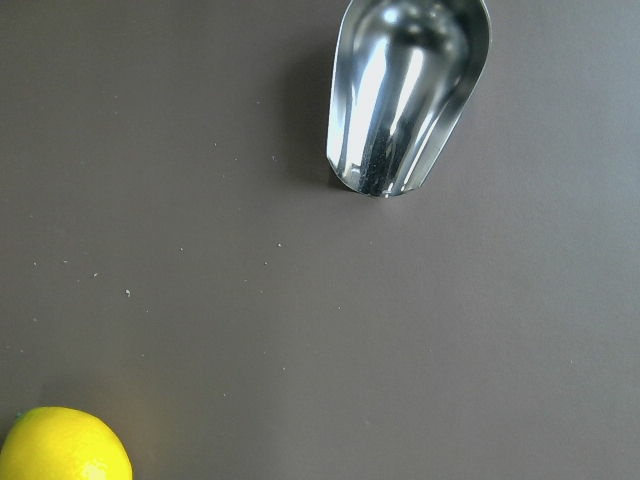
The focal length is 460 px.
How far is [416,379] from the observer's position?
32.6 cm

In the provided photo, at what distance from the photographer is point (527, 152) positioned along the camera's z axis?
1.094 feet

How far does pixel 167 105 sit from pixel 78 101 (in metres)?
0.07

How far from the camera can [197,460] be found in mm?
327

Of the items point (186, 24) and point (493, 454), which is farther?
point (186, 24)

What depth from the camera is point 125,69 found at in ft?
1.14

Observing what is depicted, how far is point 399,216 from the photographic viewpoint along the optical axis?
33.4 cm

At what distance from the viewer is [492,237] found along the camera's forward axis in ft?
1.08

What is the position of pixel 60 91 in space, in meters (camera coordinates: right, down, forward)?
(-0.196, -0.110, 0.346)

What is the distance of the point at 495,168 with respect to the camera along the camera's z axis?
333 mm

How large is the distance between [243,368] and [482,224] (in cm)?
19.9

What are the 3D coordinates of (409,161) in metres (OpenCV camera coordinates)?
(0.061, -0.053, 0.321)

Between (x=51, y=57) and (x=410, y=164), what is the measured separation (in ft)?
0.92

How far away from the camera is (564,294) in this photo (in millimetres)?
327

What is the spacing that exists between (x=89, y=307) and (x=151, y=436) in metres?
0.10

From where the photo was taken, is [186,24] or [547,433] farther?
[186,24]

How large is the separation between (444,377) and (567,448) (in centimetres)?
9.7

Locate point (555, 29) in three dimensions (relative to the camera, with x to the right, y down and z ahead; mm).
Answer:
(172, -154, 338)

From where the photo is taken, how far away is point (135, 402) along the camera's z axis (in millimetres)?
331

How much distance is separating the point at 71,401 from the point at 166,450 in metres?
0.08
